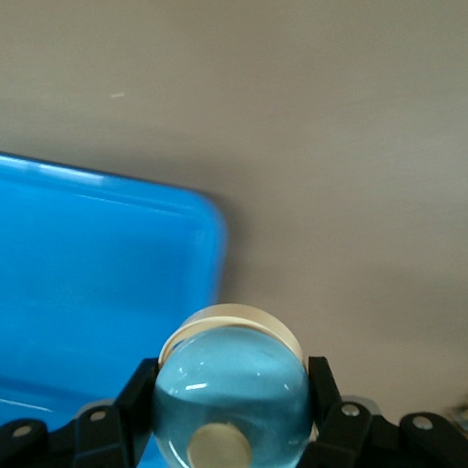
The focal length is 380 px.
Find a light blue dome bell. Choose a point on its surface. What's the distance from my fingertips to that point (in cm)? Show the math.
Where the fingertips would meet: at (233, 372), depth: about 16.4 cm
Light blue dome bell: at (233, 391), depth: about 12.2 cm
Forward = object depth - fingertip depth = 12.2 - 16.4 = -4.2 cm
Right of the fingertips: about 0.3 cm
Down from the fingertips: about -0.9 cm
Straight-line distance = sqrt(forward^2 + right^2 + down^2) = sqrt((-4.2)^2 + 0.3^2 + (-0.9)^2) = 4.3 cm
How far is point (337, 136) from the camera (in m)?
0.306
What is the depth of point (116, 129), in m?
0.313
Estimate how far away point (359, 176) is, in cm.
31.2
